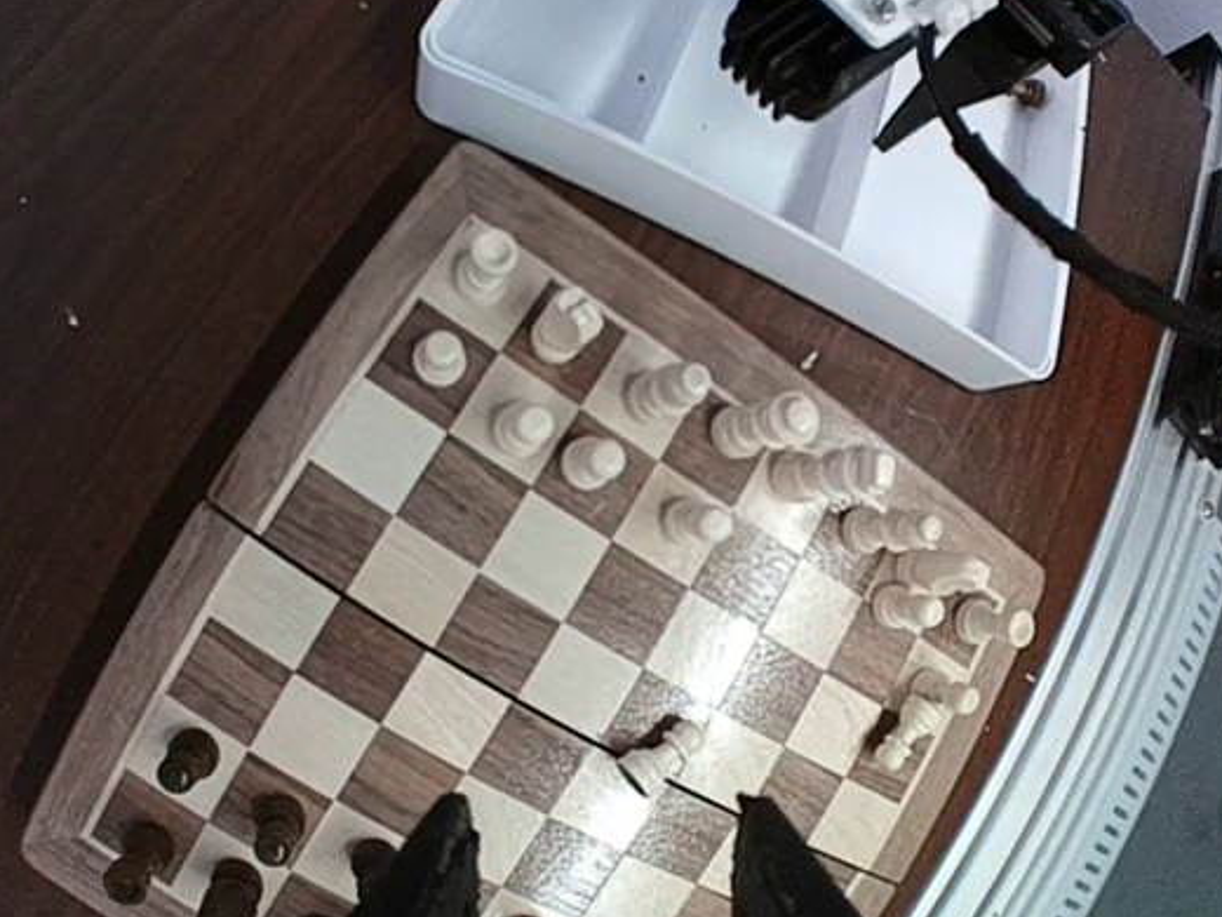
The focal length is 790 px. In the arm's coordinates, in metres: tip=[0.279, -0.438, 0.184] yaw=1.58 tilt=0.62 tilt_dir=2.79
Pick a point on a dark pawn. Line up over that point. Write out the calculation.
Dark pawn: at (146, 840)
Spot straight below the gripper: (488, 666)
Gap right in the image: about -0.108 m
Gap up in the image: about -0.059 m
Image right, in the arm's axes = (cos(yaw), sin(yaw)) = (cos(1.58), sin(1.58)) = (-0.009, 1.000)
Image up, in the arm's axes = (-sin(yaw), cos(yaw)) = (-1.000, -0.009)
Move = gap right * image right + gap up * image up = -0.108 * (-0.009, 1.000) + (-0.059) * (-1.000, -0.009) = (0.060, -0.107) m
Goal = tip + move = (0.279, -0.438) + (0.060, -0.107) = (0.339, -0.545) m
Length of the move = sqrt(0.060^2 + (-0.107)^2) = 0.123 m
Lined up to begin with (within 0.02 m)? 0.123 >= 0.02, so no
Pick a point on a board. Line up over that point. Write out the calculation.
Board: at (544, 598)
Spot straight below the gripper: (488, 666)
Gap right in the image: about 0.017 m
Gap up in the image: about 0.021 m
Image right, in the arm's axes = (cos(yaw), sin(yaw)) = (cos(1.58), sin(1.58)) = (-0.009, 1.000)
Image up, in the arm's axes = (-sin(yaw), cos(yaw)) = (-1.000, -0.009)
Move = gap right * image right + gap up * image up = 0.017 * (-0.009, 1.000) + 0.021 * (-1.000, -0.009) = (-0.021, 0.017) m
Goal = tip + move = (0.279, -0.438) + (-0.021, 0.017) = (0.258, -0.421) m
Length of the move = sqrt((-0.021)^2 + 0.017^2) = 0.027 m
Lined up to begin with (within 0.02 m)? 0.027 >= 0.02, so no
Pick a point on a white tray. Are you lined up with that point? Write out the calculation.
White tray: at (569, 45)
Spot straight below the gripper: (488, 666)
Gap right in the image: about 0.024 m
Gap up in the image: about 0.226 m
Image right, in the arm's axes = (cos(yaw), sin(yaw)) = (cos(1.58), sin(1.58)) = (-0.009, 1.000)
Image up, in the arm's axes = (-sin(yaw), cos(yaw)) = (-1.000, -0.009)
Move = gap right * image right + gap up * image up = 0.024 * (-0.009, 1.000) + 0.226 * (-1.000, -0.009) = (-0.226, 0.022) m
Goal = tip + move = (0.279, -0.438) + (-0.226, 0.022) = (0.053, -0.416) m
Length of the move = sqrt((-0.226)^2 + 0.022^2) = 0.227 m
Lined up (within 0.02 m)? 0.227 >= 0.02, so no
